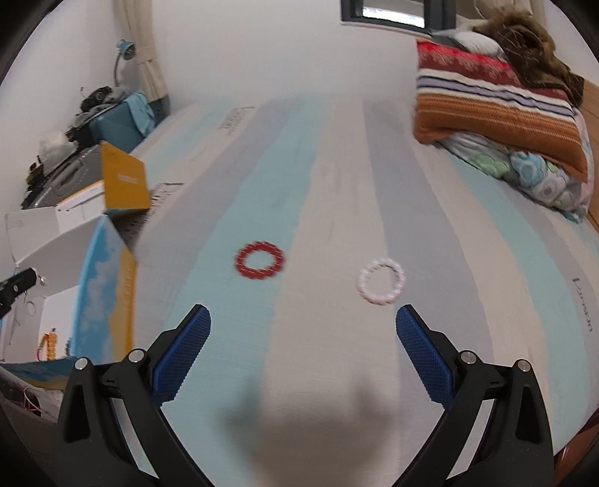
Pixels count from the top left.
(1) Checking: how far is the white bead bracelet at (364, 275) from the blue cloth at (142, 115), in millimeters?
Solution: 1265 millimetres
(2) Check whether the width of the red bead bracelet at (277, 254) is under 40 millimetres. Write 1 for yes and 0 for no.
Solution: 0
